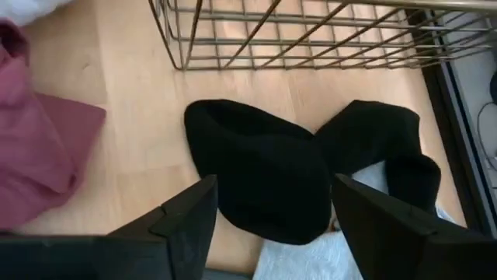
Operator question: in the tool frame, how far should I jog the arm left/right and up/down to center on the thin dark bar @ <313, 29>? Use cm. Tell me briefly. Move 2.4 cm to the right and 6.4 cm up.
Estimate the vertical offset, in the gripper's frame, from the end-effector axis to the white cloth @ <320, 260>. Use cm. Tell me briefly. Move the gripper 10.0 cm down.
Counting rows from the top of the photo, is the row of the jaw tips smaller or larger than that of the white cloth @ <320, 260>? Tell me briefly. The row number is smaller for the jaw tips.
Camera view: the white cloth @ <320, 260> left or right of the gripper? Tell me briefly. My answer: right.
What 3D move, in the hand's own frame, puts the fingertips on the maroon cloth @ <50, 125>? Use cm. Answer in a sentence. Move the gripper 10.3 cm to the left, 2.2 cm up and 1.6 cm forward.
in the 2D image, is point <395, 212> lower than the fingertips Yes.
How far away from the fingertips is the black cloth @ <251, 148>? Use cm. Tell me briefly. About 7.3 cm from the black cloth @ <251, 148>.
